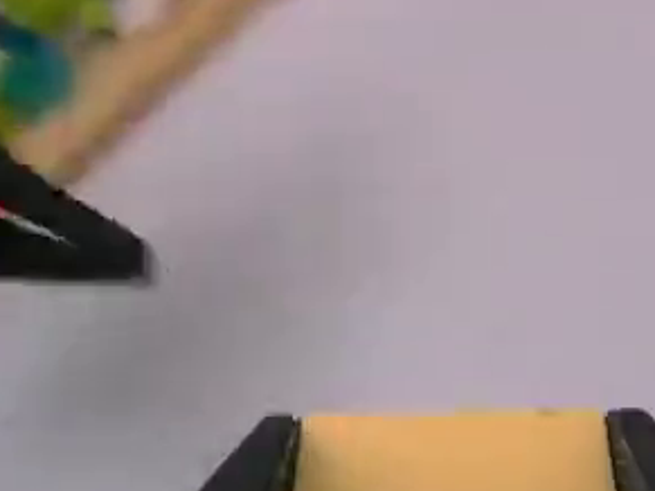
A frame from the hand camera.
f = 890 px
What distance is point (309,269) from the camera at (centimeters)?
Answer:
37.3 centimeters
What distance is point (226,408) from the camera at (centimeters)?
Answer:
36.2 centimeters
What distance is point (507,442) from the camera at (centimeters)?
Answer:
8.7 centimeters
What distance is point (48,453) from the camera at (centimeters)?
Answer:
40.9 centimeters
